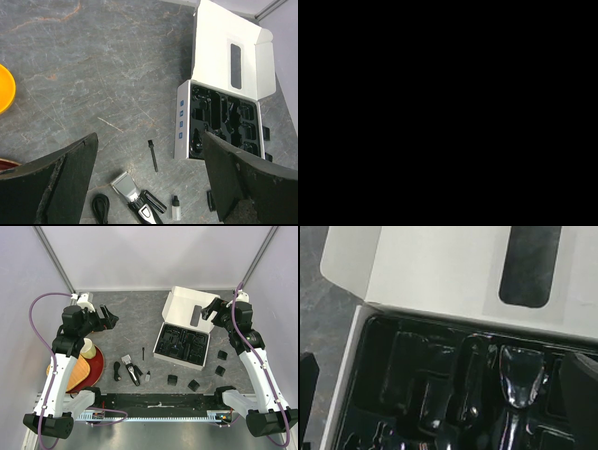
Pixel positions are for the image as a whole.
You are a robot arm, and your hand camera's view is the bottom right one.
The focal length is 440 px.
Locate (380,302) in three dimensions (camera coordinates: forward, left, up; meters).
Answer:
(0.437, 0.069, 0.036)

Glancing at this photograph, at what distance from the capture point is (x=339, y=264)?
424mm

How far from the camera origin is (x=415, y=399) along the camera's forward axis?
17.09 inches

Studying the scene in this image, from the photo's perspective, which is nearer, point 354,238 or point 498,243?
point 498,243

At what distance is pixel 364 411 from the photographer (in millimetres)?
435

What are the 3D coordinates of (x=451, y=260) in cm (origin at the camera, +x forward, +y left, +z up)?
(41.0, -0.3, 7.4)

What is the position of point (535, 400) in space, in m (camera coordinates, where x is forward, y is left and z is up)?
(0.375, -0.073, -0.052)

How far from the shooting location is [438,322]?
16.69 inches

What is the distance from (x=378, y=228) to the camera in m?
0.444

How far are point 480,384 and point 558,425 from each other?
75mm

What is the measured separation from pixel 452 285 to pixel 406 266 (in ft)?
0.179

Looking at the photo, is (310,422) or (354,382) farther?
(310,422)

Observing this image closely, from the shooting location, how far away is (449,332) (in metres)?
0.419

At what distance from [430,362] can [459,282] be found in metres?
0.086

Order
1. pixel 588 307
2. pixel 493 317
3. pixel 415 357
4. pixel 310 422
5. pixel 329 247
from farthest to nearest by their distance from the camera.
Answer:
pixel 310 422, pixel 415 357, pixel 329 247, pixel 493 317, pixel 588 307

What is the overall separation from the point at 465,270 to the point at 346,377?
0.534ft

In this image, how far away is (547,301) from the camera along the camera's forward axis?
14.54 inches

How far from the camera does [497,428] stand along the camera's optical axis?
1.255ft

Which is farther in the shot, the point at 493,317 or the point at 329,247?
the point at 329,247

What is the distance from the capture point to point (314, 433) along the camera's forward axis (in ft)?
1.712

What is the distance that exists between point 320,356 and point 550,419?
11.75 inches

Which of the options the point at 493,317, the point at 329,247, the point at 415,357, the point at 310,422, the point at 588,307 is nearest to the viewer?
the point at 588,307

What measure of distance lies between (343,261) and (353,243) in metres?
0.021
